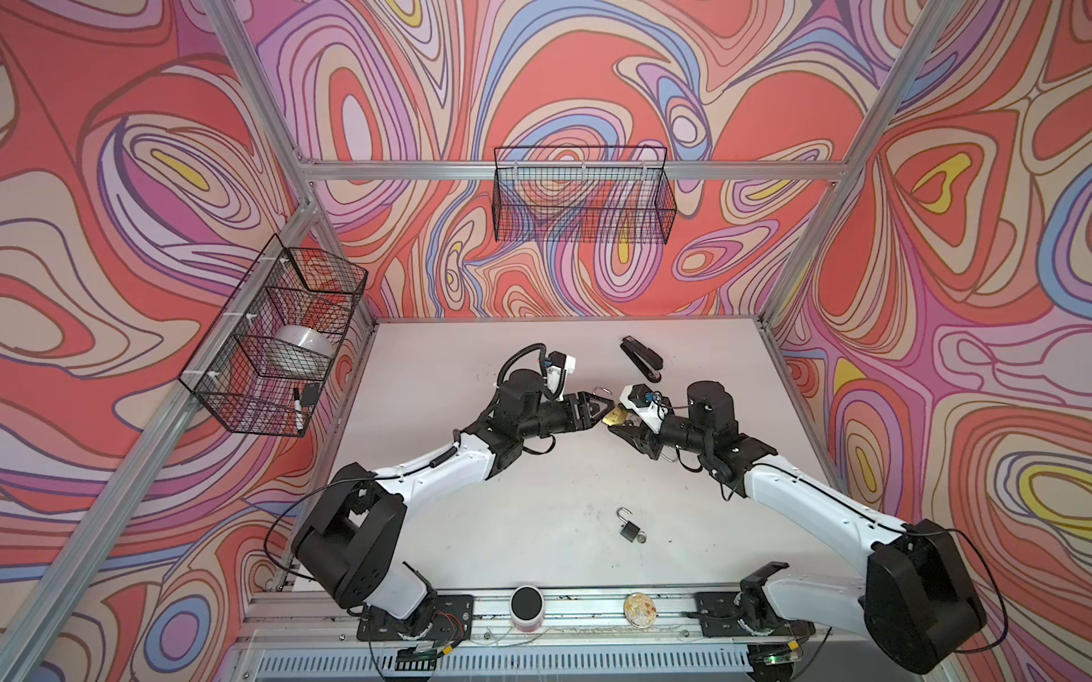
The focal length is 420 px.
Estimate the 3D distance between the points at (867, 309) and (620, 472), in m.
0.630
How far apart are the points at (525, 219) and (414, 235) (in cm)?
28.9
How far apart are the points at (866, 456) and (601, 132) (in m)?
0.900
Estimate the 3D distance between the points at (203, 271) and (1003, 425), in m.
1.268
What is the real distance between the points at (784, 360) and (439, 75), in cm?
112.7
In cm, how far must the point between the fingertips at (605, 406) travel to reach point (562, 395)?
11.0
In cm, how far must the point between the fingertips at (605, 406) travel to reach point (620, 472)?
22.1
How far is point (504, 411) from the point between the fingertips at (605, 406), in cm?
22.5
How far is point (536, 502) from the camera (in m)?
0.889
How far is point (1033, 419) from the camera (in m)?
0.568
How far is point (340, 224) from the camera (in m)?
1.029
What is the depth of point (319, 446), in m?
1.008
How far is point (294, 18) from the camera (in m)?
0.730
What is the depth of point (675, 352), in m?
1.151
